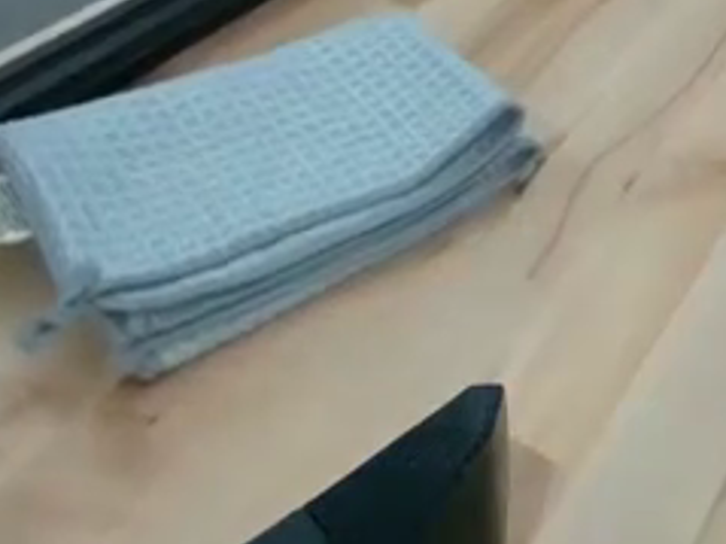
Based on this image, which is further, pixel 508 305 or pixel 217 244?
pixel 508 305

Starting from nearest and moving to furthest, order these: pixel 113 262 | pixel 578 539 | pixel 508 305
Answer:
1. pixel 578 539
2. pixel 113 262
3. pixel 508 305

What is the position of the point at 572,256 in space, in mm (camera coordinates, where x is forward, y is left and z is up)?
(375, -81, 6)

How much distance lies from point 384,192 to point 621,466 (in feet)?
0.418

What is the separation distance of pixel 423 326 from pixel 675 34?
0.776 ft

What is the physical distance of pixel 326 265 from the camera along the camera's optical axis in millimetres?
347

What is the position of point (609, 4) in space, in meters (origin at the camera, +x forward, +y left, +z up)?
(0.491, -0.126, 0.138)

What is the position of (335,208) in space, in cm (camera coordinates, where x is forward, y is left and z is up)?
(35.1, 0.8, 2.2)

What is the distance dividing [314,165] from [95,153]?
2.81 inches

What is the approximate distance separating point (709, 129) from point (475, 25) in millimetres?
121

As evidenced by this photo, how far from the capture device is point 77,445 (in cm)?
30.9

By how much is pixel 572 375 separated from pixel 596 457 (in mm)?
33

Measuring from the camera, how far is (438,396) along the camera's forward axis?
328mm

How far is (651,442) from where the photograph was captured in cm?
32.2

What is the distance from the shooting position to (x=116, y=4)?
0.410 m

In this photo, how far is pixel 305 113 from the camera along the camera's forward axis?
1.253ft

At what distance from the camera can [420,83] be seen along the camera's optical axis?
389 mm

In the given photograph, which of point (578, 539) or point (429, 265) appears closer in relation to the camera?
point (578, 539)

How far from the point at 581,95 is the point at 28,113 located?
8.82 inches

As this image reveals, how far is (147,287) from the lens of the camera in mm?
320

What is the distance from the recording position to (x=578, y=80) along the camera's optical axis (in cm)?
44.6

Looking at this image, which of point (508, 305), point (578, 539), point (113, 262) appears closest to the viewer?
point (578, 539)

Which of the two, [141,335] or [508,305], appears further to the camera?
[508,305]
